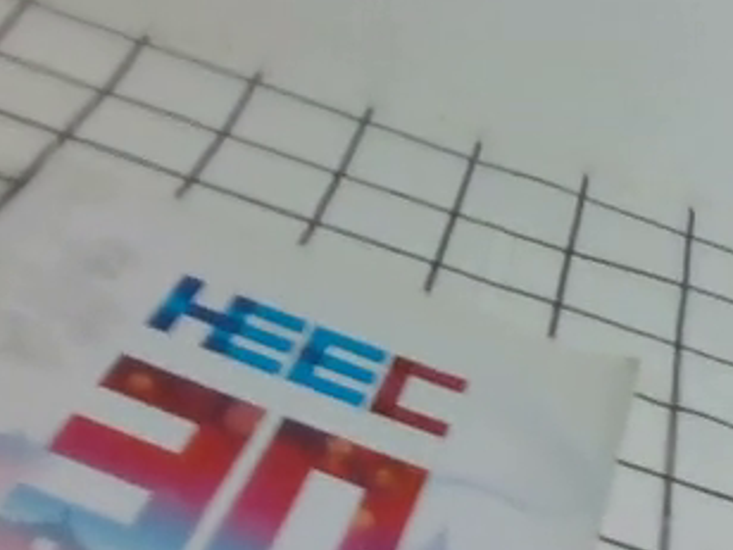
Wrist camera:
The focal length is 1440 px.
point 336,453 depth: 42.2 cm
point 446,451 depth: 43.1 cm
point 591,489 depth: 42.6 cm
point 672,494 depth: 46.3 cm
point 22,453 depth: 39.3 cm
